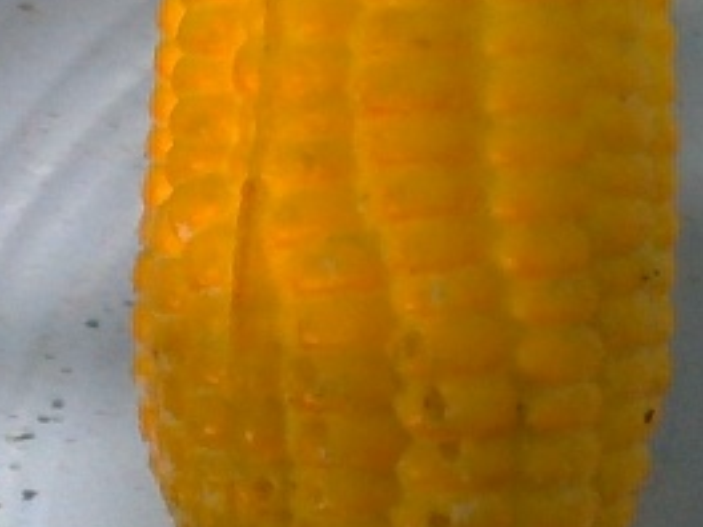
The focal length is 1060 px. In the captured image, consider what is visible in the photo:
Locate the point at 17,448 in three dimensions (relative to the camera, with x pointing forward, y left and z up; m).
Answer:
(0.130, 0.042, -0.023)

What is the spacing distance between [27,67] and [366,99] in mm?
54

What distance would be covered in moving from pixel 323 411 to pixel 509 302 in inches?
0.57

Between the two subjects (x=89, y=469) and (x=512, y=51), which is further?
(x=89, y=469)

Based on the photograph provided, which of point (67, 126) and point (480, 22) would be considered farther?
point (67, 126)

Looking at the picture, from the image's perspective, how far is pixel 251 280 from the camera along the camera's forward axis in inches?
2.88

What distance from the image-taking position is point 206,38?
7.9 cm

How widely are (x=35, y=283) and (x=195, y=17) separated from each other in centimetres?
5.7

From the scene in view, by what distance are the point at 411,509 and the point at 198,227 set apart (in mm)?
25

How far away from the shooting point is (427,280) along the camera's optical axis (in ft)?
0.233

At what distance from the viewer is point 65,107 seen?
4.57 inches

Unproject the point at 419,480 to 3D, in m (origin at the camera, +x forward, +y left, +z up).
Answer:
(0.072, -0.004, -0.015)

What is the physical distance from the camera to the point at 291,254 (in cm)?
7.2

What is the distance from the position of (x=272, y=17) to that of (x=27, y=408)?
7.3 centimetres

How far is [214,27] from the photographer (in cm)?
7.8

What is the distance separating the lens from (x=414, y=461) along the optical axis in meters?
0.072

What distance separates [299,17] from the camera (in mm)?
74

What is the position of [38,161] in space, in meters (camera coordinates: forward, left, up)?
(0.119, 0.036, 0.012)

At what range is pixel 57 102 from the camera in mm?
116
